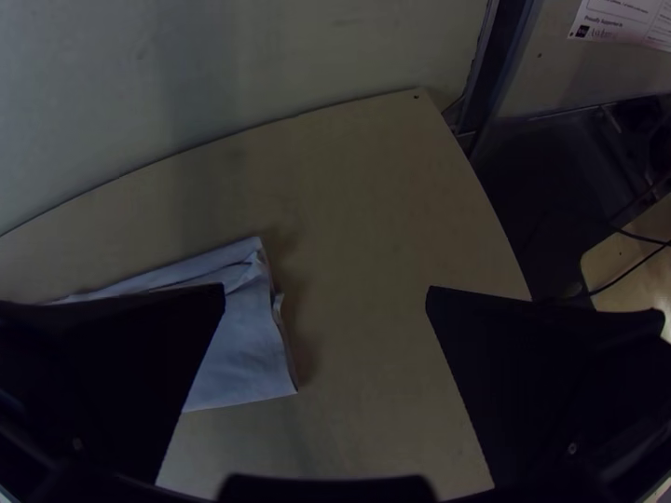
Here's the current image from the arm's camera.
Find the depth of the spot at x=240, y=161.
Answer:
17.0 inches.
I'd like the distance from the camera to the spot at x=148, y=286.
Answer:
14.9 inches.
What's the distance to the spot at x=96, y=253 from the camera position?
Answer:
15.8 inches.
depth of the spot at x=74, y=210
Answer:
16.9 inches.
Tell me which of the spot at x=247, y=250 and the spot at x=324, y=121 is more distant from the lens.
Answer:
The spot at x=324, y=121.
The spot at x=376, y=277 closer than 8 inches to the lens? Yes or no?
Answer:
No.
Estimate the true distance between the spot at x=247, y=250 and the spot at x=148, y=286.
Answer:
5.9 inches.
